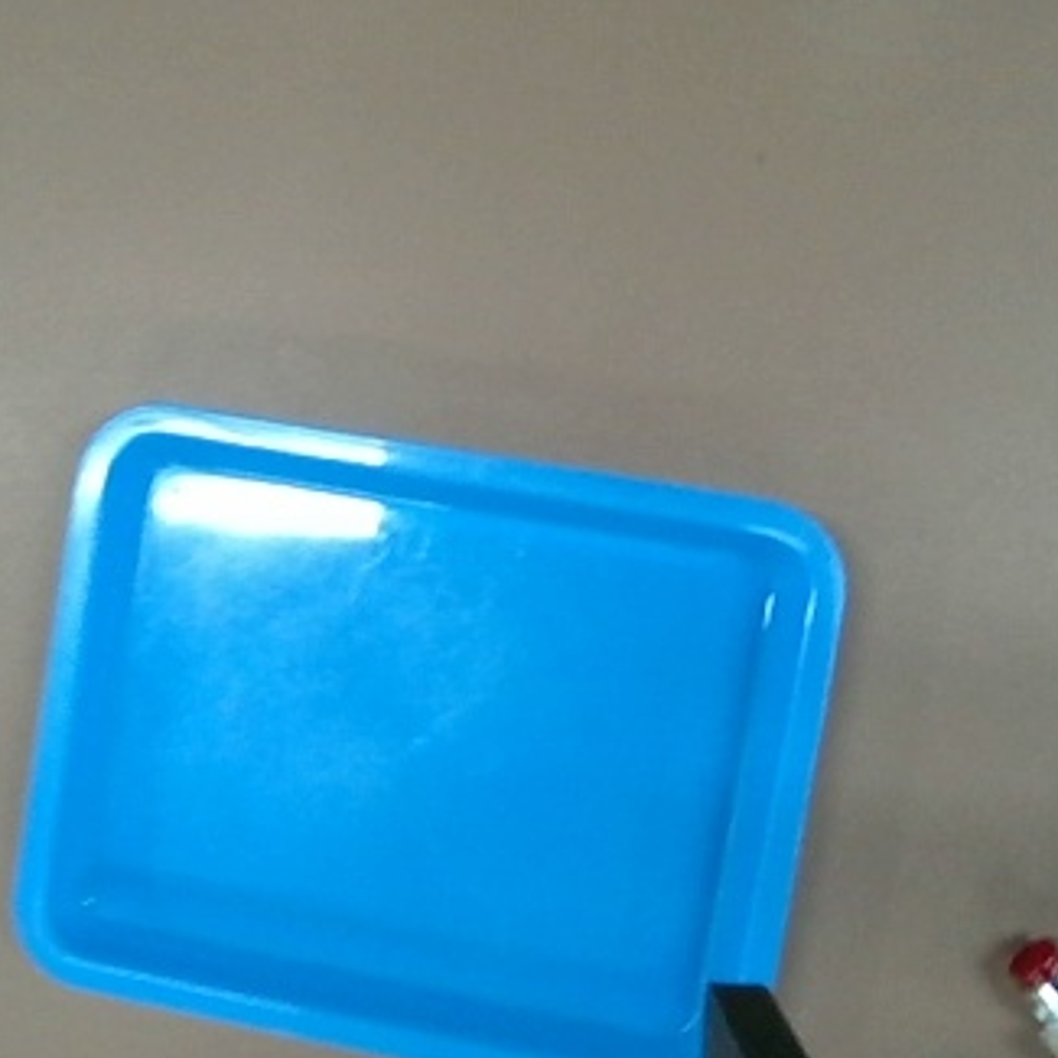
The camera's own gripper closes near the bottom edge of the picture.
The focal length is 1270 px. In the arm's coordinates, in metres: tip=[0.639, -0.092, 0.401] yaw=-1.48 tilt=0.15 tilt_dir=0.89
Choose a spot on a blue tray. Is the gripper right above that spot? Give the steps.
Blue tray: pixel (434, 740)
Spot straight below the gripper: (488, 729)
Gap right in the image ≈ -0.025 m
Gap up in the image ≈ -0.005 m
Image right, in the arm's axes = (cos(yaw), sin(yaw)) = (cos(-1.48), sin(-1.48)) = (0.091, -0.996)
Image up, in the arm's axes = (-sin(yaw), cos(yaw)) = (0.996, 0.091)
Move = gap right × image right + gap up × image up = -0.025 × (0.091, -0.996) + (-0.005) × (0.996, 0.091) = (-0.007, 0.024) m
Target = tip + move = (0.639, -0.092) + (-0.007, 0.024) = (0.632, -0.068) m
Distance to move = √((-0.007)² + 0.024²) = 0.025 m
Lined up (within 0.02 m)? 0.025 ≥ 0.02, so no
